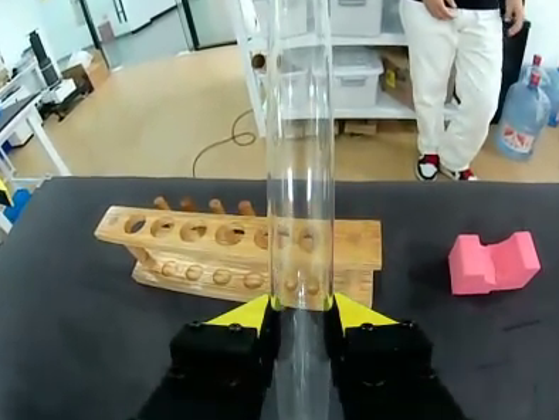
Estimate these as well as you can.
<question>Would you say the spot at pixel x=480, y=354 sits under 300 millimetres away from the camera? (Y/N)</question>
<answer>Y.</answer>
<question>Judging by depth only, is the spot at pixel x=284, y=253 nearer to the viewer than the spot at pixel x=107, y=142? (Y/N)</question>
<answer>Y.</answer>
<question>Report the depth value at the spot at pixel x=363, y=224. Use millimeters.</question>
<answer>195</answer>
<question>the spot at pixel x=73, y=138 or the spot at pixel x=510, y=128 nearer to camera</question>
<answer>spot at pixel x=510, y=128</answer>
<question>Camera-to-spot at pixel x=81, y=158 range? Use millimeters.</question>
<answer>2032</answer>
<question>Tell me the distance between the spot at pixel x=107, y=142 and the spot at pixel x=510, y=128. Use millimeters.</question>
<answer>2721</answer>
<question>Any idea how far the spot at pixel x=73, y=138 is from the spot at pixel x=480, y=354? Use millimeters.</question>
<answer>3093</answer>
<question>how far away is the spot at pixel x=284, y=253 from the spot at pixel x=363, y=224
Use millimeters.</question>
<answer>114</answer>
